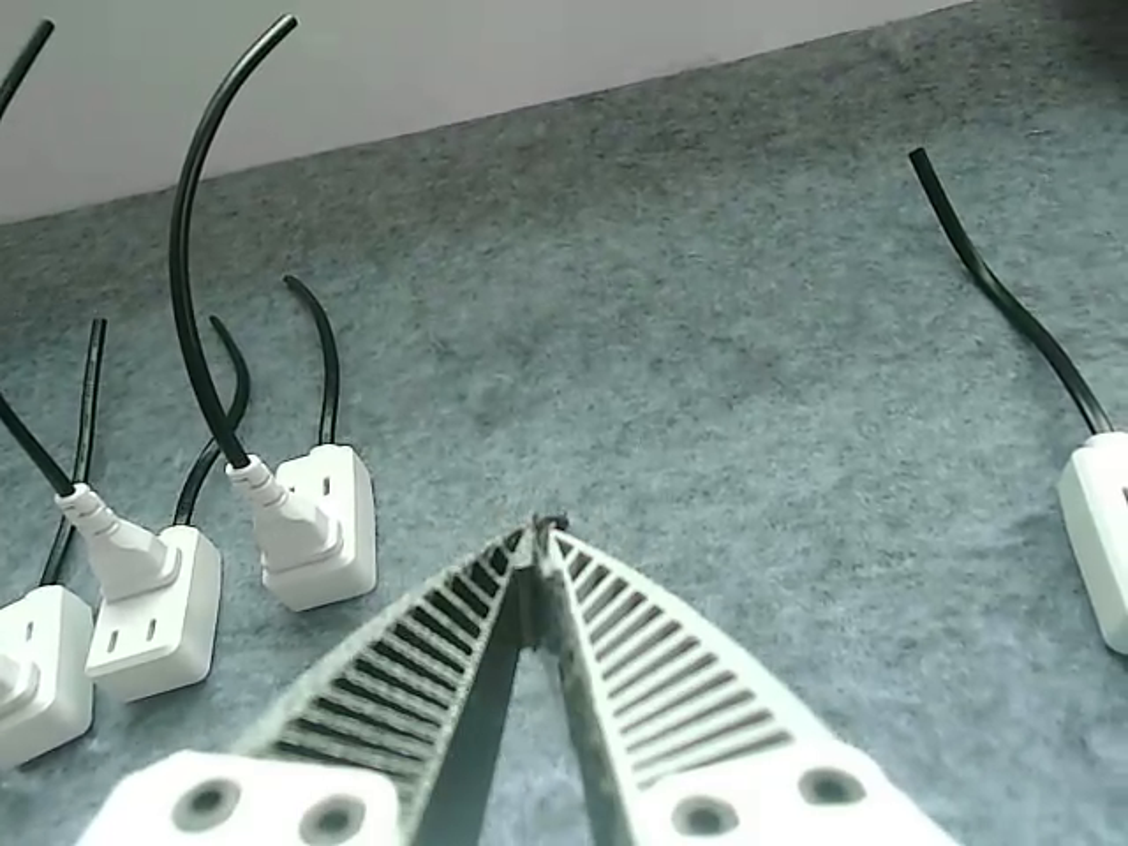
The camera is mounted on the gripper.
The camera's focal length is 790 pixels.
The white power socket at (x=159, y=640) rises 21 mm from the table.
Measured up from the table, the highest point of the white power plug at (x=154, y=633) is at 50 mm.
